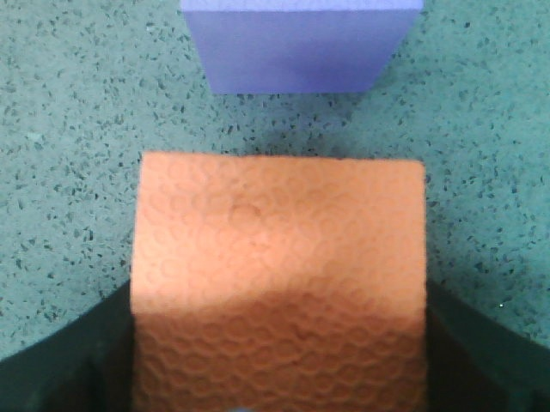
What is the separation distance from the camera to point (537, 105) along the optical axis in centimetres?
16.5

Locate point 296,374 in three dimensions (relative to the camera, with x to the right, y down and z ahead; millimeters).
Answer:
(4, 37, 83)

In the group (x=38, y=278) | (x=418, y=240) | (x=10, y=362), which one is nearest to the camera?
(x=10, y=362)

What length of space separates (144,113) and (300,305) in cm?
10.9

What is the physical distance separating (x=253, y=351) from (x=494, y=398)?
42mm

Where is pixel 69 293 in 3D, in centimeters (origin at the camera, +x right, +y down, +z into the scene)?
(-7.5, 3.9, 15.4)

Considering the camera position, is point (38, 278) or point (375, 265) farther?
point (38, 278)

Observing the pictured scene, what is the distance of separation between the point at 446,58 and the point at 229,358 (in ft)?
0.463

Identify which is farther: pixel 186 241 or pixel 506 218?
pixel 506 218

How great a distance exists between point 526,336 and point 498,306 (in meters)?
0.015

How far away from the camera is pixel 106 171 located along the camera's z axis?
0.526 feet

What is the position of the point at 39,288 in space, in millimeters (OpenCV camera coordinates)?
(-86, 37, 155)

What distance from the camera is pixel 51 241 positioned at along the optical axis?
157 millimetres

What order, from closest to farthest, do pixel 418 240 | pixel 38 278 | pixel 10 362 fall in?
pixel 10 362, pixel 418 240, pixel 38 278

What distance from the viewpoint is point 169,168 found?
8.7 cm

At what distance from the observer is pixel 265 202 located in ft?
0.283

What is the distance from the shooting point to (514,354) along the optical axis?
70 millimetres

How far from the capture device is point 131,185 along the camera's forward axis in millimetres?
160

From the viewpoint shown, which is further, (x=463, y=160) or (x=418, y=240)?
(x=463, y=160)

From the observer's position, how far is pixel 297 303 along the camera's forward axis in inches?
3.31

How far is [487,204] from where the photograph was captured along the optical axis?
16.0cm

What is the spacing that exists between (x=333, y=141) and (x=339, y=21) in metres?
0.059

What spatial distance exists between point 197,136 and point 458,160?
0.329 feet
